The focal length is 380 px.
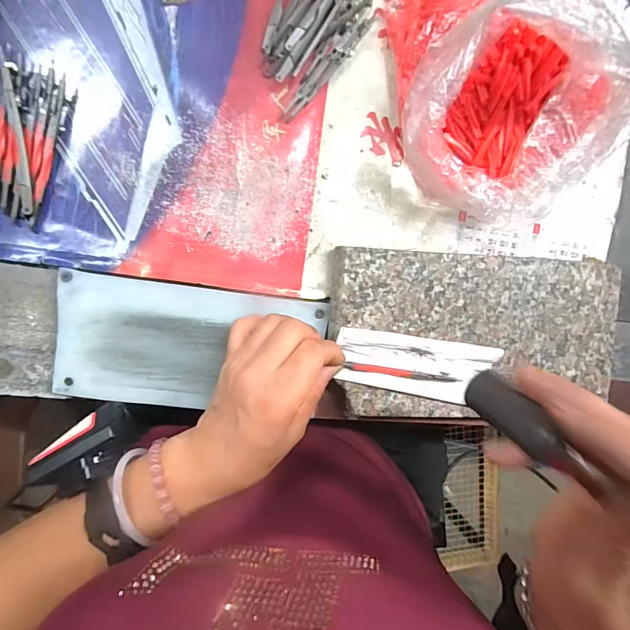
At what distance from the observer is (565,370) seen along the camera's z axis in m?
0.322

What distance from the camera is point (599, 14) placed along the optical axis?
22.3cm

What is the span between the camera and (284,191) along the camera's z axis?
0.963ft

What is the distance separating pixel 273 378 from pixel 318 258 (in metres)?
0.113

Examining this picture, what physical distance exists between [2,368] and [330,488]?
263 mm

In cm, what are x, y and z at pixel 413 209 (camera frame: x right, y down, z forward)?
(8.2, -8.8, 31.2)

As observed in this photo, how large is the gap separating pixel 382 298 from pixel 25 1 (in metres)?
0.327

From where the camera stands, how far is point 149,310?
10.98 inches

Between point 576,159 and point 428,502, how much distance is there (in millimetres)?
397

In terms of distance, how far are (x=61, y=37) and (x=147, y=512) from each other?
0.329 metres

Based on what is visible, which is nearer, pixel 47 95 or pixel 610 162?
pixel 47 95

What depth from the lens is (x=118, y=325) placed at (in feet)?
0.907

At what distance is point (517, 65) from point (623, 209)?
16.9cm

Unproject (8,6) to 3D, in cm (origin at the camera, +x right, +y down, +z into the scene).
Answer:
(-21.1, -21.3, 25.0)

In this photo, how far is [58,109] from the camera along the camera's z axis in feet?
0.845

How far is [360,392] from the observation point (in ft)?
0.977

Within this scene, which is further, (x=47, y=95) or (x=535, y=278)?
(x=535, y=278)

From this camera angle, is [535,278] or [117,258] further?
[535,278]

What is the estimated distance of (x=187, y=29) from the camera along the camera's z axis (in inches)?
10.63

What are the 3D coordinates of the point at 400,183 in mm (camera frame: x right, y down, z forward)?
(70, -109, 310)

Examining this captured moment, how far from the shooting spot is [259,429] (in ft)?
0.751
